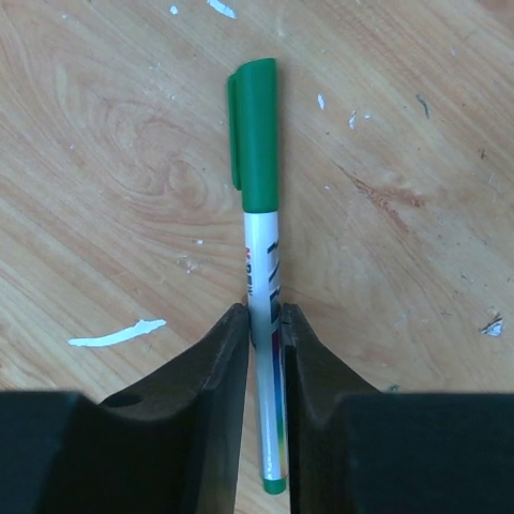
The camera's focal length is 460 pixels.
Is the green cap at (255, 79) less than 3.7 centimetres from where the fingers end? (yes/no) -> No.
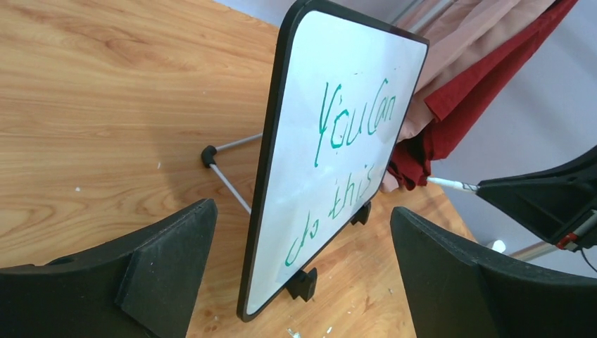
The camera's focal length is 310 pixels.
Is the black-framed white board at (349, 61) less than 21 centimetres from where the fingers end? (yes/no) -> Yes.
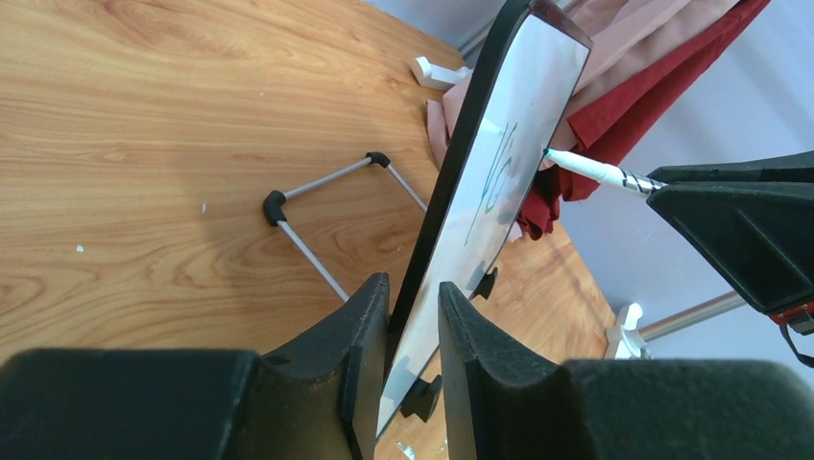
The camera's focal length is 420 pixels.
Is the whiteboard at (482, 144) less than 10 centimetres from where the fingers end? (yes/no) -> Yes.
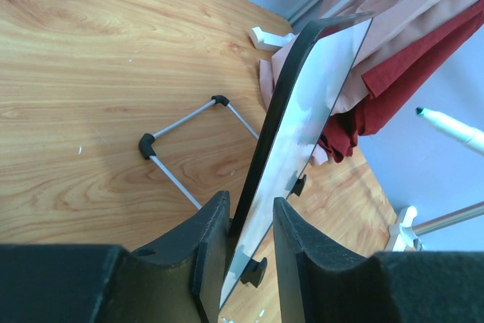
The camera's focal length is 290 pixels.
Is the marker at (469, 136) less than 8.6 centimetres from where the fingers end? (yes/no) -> No.
